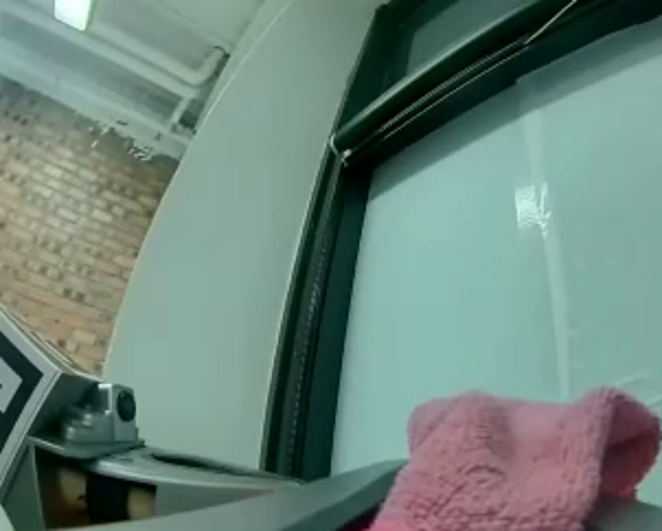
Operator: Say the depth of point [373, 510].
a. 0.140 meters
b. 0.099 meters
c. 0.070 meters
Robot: c.
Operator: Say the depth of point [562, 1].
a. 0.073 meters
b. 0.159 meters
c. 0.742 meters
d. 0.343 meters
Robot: d.
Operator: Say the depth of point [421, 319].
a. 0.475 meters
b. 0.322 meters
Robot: a.
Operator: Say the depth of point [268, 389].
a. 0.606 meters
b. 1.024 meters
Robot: a.
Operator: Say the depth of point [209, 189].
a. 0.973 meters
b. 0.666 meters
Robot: b.
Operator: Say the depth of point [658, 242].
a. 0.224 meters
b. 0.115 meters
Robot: a.
